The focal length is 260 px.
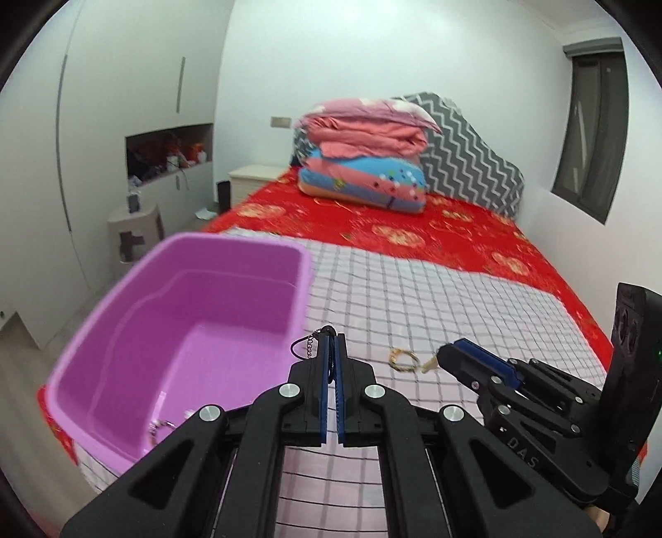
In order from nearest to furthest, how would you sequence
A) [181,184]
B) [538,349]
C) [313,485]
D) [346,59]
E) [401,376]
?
[313,485], [401,376], [538,349], [346,59], [181,184]

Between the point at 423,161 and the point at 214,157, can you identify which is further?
the point at 214,157

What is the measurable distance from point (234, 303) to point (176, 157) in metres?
1.99

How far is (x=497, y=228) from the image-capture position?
1.41 metres

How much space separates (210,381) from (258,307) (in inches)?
6.22

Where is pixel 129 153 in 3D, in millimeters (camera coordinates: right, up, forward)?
(-1476, 898, 1247)

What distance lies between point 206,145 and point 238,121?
39.7 centimetres

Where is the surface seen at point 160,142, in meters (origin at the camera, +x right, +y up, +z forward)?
(-1.482, 1.163, 1.603)

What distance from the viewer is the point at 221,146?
1.98 m

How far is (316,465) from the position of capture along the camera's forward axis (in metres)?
0.28

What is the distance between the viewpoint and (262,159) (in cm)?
202.2

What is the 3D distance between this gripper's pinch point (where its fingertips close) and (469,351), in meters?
0.10

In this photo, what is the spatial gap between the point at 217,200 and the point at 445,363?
2.58m

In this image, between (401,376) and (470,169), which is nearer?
(401,376)

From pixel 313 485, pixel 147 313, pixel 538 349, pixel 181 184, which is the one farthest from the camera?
pixel 181 184

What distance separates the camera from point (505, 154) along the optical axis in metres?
1.53

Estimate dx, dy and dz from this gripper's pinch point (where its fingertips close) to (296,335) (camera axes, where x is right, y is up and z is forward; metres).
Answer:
(-0.034, -0.022, 0.108)

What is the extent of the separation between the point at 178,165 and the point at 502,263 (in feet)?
7.84

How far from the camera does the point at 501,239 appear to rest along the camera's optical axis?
4.029 ft

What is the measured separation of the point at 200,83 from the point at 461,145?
2.10 m

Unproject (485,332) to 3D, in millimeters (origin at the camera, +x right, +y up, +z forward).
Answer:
(400, -144, 559)

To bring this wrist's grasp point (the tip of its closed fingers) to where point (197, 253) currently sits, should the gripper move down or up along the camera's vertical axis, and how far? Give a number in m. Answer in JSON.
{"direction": "up", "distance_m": 0.073}

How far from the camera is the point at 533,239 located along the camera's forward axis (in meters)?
1.70

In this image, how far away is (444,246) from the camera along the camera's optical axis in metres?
0.99

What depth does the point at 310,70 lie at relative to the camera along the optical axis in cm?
152.3

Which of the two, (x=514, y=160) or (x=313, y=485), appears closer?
(x=313, y=485)

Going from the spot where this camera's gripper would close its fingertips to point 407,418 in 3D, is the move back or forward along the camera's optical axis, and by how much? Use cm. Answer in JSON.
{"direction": "back", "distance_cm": 6.3}
